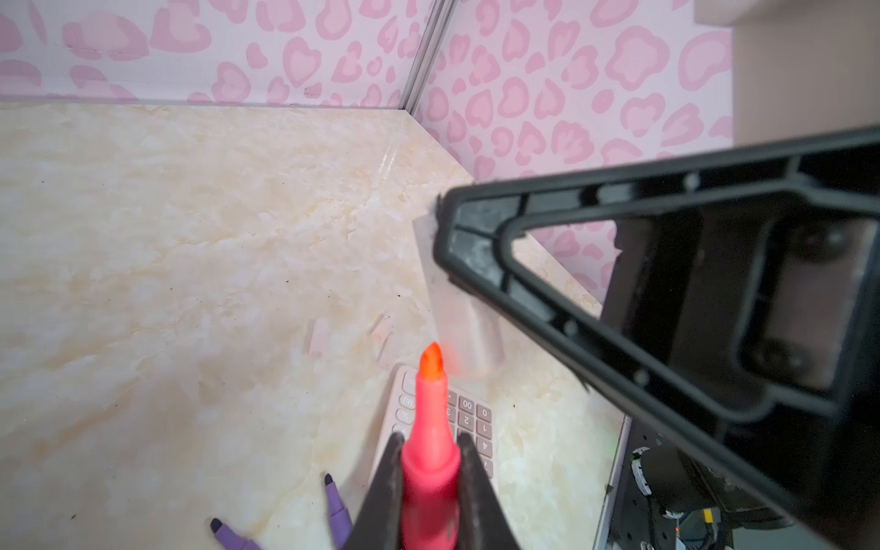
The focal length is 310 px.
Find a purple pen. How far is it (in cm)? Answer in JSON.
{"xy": [340, 520], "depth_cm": 22.7}
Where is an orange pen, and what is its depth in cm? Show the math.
Location: (432, 453)
Edges: (403, 446), (457, 446)
Span in pixels = 457 - 403 = 54 px
Real span: about 1.3 cm
Depth = focal length * real span / span in pixels = 310 * 1.3 / 54 = 7.5 cm
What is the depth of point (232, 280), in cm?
31.1
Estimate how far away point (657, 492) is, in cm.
34.7
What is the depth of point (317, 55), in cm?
55.4
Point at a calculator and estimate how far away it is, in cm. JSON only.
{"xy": [469, 415], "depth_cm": 31.7}
